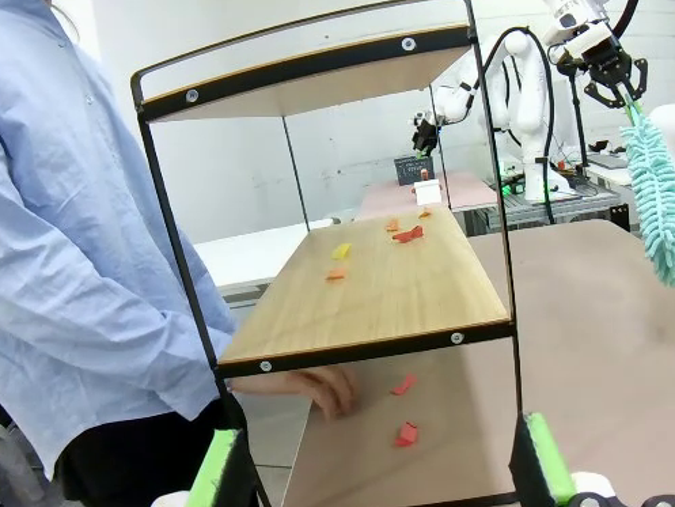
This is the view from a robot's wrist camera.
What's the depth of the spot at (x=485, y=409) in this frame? 46.3 centimeters
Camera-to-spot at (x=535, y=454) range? 10.7 centimeters
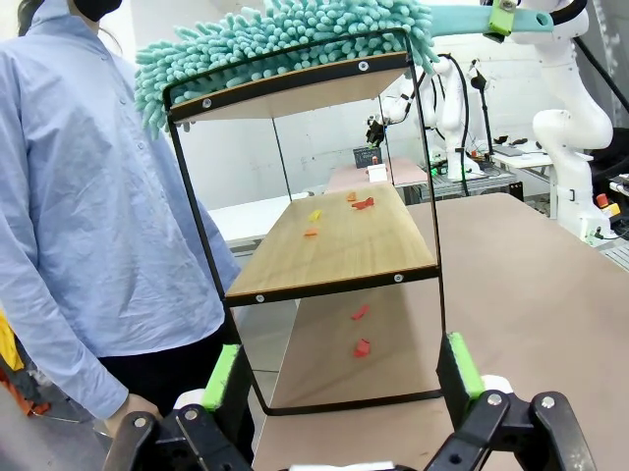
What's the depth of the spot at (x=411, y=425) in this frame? 32.6 centimeters
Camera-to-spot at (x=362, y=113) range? 323.6 centimeters
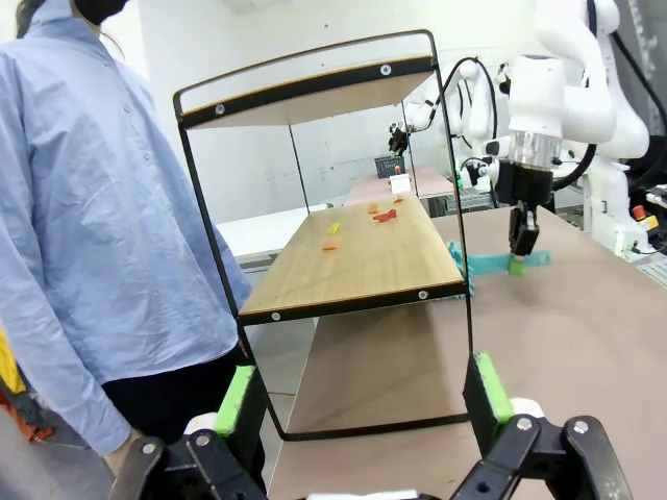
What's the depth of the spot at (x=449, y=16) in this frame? 282.2 centimeters
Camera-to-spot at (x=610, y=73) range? 66.9 centimeters
